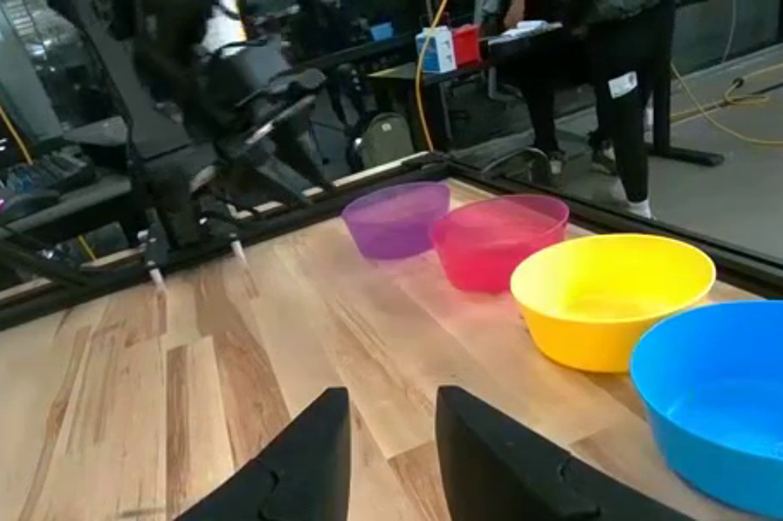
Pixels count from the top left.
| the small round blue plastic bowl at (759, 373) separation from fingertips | 0.289 meters |
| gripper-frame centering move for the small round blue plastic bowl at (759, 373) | right: 0.213 meters, down: 0.081 meters |
